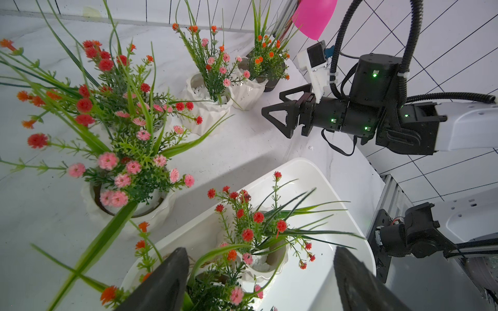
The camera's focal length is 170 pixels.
| fingers closest to the potted gypsophila @ [130, 179] or the pot @ [211, 111] | the potted gypsophila |
